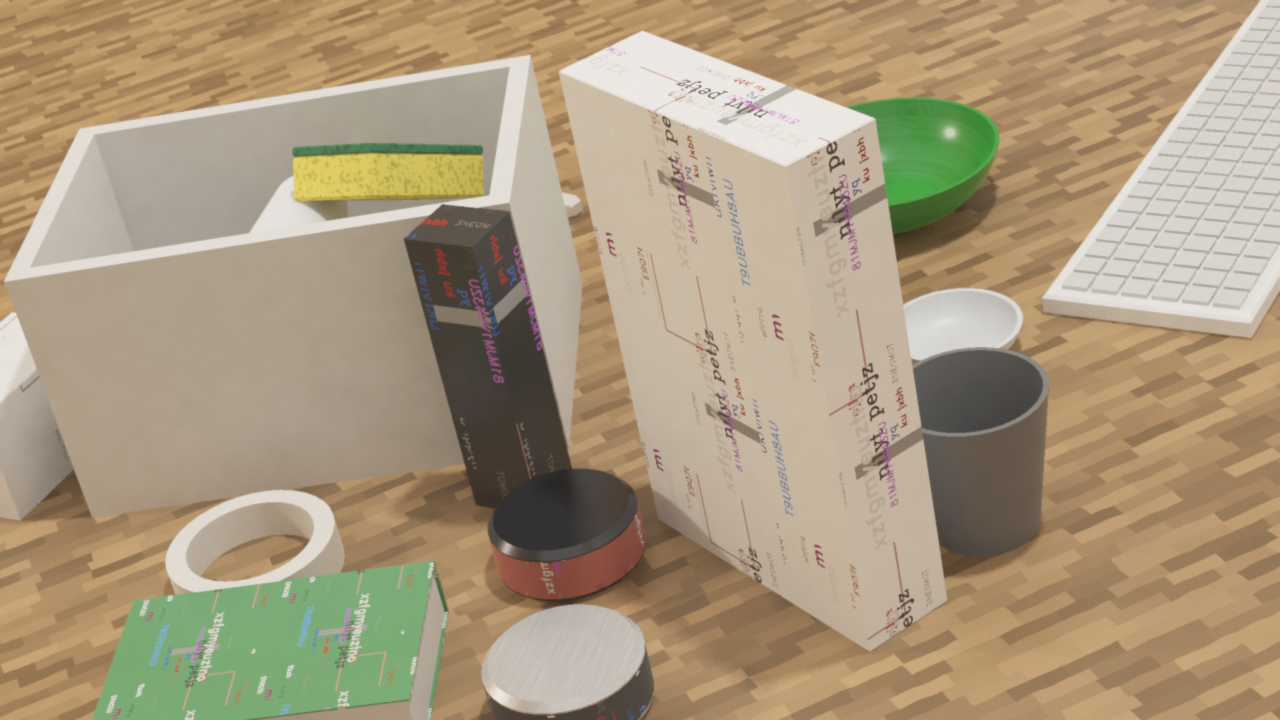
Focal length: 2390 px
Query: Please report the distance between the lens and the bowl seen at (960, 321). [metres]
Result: Around 1.47 meters.
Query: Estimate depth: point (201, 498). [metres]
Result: Point (201, 498) sits about 1.47 meters away.
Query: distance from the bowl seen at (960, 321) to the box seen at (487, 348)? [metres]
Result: The distance is about 0.32 meters.
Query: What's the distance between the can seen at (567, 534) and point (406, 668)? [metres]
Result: Somewhere around 0.13 meters.
